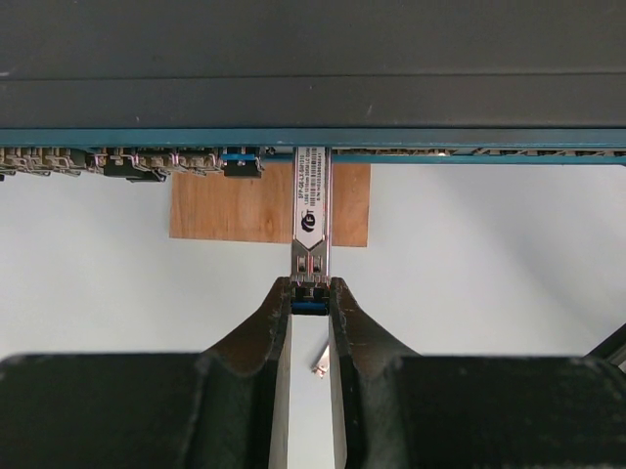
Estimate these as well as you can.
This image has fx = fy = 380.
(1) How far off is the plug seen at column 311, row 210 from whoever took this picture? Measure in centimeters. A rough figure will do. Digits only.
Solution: 14
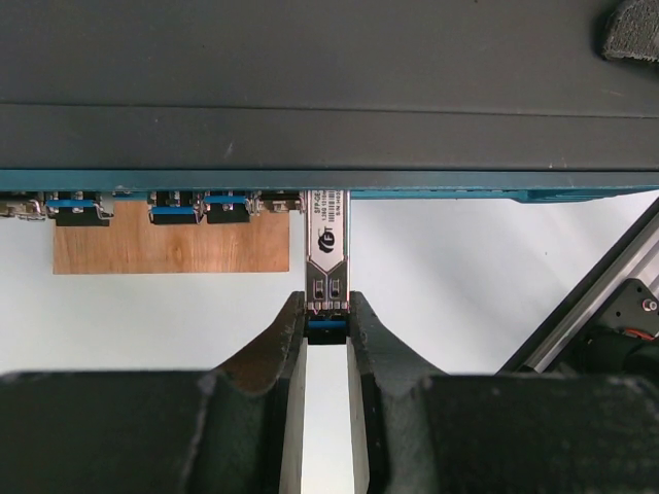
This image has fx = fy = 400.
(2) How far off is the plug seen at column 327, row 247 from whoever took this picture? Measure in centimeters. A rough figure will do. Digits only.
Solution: 12
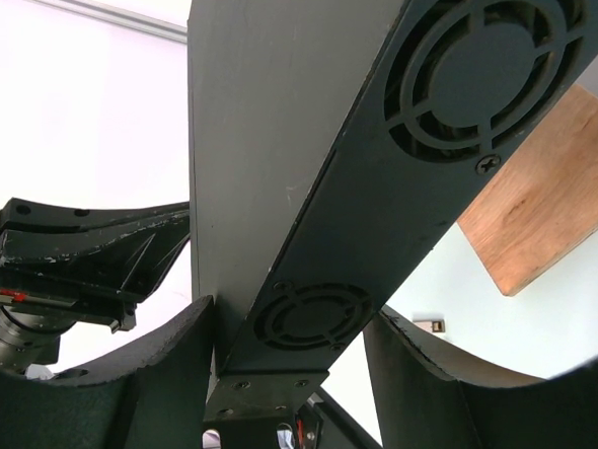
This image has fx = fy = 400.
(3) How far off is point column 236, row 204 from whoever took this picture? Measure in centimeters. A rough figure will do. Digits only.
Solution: 15
